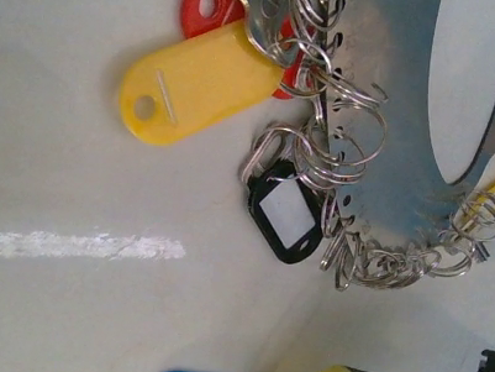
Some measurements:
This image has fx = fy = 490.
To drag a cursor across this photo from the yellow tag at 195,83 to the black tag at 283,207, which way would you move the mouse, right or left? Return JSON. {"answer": "right"}
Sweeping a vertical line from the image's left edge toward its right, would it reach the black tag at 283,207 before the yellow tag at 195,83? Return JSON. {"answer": "no"}
